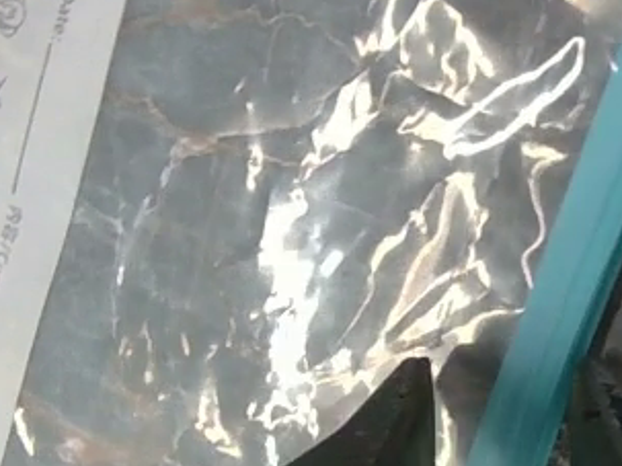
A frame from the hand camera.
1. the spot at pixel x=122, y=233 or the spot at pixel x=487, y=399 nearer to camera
Closer: the spot at pixel x=487, y=399
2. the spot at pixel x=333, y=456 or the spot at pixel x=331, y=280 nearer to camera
Closer: the spot at pixel x=333, y=456
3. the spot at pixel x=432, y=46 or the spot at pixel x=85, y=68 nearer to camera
Closer: the spot at pixel x=432, y=46
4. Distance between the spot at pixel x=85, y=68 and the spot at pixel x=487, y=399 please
They're about 10.2 cm apart.
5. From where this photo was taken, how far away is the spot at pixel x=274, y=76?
The spot at pixel x=274, y=76 sits about 17.1 cm away.
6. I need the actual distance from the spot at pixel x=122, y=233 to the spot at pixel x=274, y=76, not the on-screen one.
~4.4 cm
